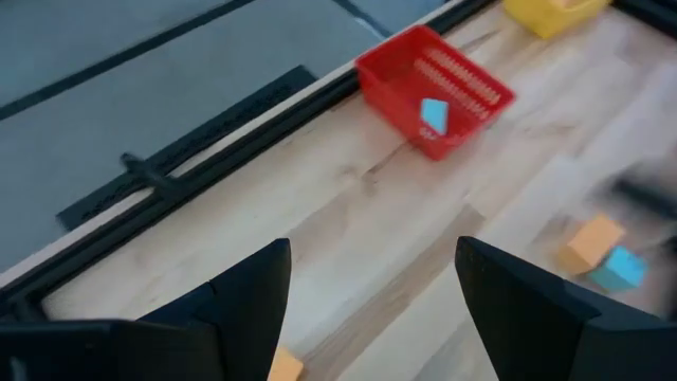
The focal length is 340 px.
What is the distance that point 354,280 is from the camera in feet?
1.083

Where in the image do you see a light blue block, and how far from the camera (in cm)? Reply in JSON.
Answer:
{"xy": [433, 113], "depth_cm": 40.9}

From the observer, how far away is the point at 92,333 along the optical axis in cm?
3.6

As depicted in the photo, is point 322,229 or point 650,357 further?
point 322,229

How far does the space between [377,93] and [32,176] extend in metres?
1.525

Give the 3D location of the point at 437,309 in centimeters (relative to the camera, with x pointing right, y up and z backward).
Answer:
(9.0, -10.9, -32.1)

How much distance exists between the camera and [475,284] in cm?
9.3

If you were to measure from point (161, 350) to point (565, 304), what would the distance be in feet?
0.222

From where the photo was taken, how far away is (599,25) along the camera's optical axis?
0.532 metres

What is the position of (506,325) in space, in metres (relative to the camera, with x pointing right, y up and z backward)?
(0.038, -0.031, -0.080)

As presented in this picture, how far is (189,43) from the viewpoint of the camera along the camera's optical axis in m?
1.667

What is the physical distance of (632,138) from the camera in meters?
0.432

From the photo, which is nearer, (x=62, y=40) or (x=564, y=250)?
(x=564, y=250)

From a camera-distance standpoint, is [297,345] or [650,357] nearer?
[650,357]

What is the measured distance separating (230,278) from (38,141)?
1.784 meters

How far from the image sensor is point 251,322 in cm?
7.4

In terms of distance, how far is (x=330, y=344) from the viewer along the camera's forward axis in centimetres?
30.3

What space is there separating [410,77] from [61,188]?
1423mm
